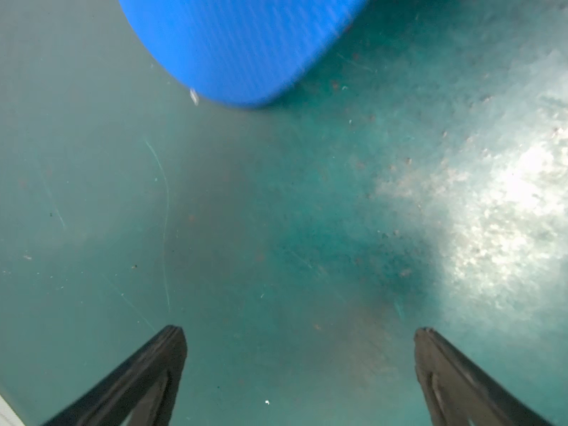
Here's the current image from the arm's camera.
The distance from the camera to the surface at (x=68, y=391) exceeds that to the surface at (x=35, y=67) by 57 millimetres.
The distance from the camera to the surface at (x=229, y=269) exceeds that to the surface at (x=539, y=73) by 66 millimetres.
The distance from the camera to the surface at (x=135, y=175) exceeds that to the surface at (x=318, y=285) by 34 millimetres.
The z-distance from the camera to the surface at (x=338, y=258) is 120 millimetres.
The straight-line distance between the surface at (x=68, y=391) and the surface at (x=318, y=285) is 265 millimetres.
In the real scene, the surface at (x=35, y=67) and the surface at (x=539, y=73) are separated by 290 millimetres, point to point.
